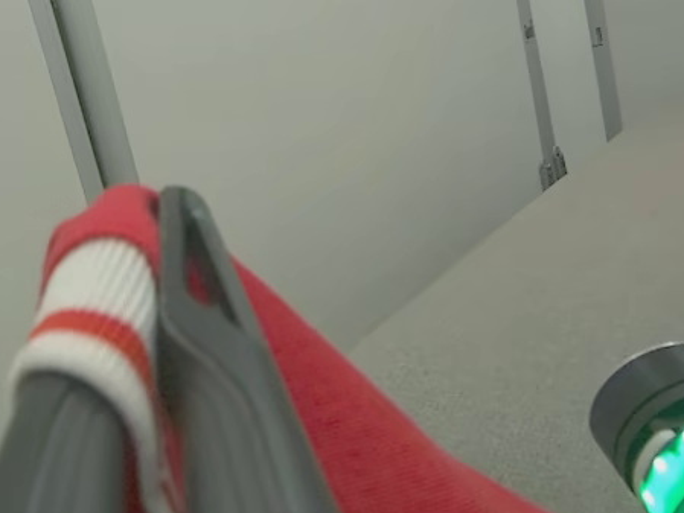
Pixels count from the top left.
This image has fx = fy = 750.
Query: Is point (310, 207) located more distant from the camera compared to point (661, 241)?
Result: yes
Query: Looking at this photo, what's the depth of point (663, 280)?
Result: 67.9 centimetres
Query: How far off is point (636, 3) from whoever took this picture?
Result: 142.7 centimetres
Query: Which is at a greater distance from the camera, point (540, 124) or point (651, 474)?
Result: point (540, 124)
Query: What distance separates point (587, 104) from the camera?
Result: 159.1 centimetres
